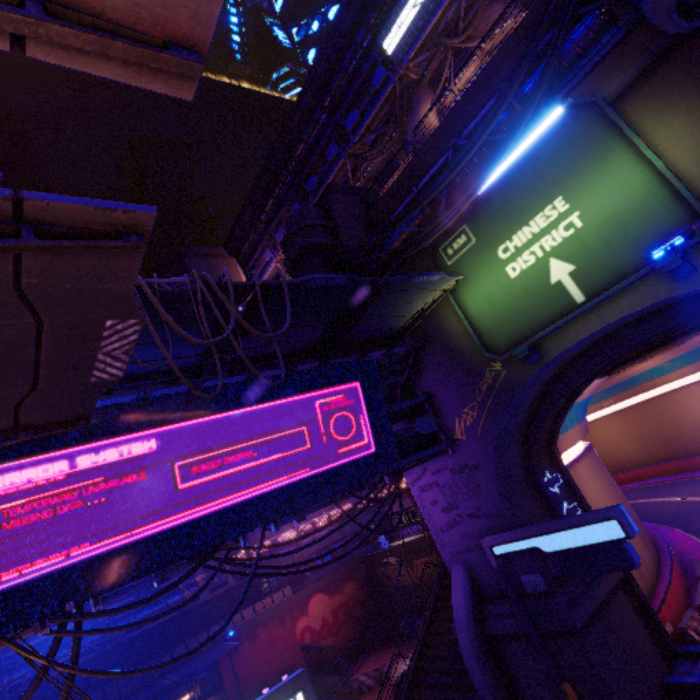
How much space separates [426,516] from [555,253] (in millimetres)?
13317

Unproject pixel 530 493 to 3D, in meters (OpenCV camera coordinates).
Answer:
(7.62, 6.09, 19.68)

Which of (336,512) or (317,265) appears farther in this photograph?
(336,512)

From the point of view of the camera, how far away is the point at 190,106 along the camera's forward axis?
219ft

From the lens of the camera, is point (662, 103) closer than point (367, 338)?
Yes

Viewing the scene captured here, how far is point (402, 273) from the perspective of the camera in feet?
66.4

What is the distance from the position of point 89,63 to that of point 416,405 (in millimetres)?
18967

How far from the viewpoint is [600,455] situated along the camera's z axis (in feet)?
185

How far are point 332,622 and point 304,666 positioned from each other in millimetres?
3720

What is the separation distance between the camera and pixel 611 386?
5023 centimetres

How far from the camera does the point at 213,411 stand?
12.8m

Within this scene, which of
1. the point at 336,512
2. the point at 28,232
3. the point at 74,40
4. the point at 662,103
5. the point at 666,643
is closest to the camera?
the point at 74,40

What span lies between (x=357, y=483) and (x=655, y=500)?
131ft

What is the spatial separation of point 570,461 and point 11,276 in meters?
26.8

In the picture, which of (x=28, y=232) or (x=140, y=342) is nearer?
(x=28, y=232)

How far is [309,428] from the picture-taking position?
14832 mm

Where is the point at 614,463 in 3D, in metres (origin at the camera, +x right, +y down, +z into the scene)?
(30.97, 13.28, 55.17)

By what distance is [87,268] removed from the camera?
10.7 ft

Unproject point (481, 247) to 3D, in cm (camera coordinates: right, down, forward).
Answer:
(489, -390, 1698)

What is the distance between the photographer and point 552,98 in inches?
620

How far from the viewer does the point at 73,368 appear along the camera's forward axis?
444 cm

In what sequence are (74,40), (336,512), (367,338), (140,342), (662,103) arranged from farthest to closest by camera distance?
1. (336,512)
2. (367,338)
3. (662,103)
4. (140,342)
5. (74,40)

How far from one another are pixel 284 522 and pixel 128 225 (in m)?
13.0
